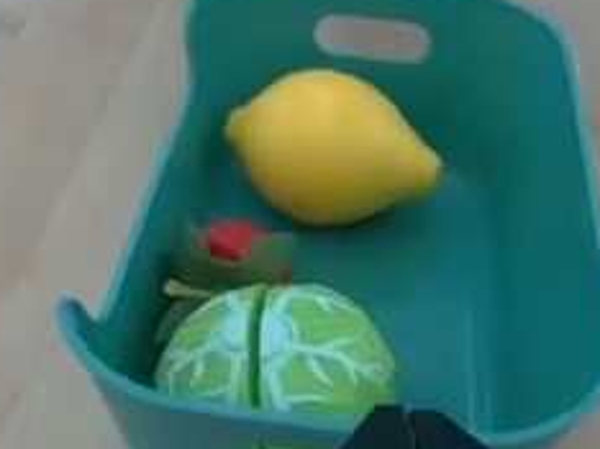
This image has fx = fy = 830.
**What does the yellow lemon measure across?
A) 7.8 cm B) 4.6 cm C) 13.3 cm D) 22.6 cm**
B

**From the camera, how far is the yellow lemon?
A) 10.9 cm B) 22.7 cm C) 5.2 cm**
B

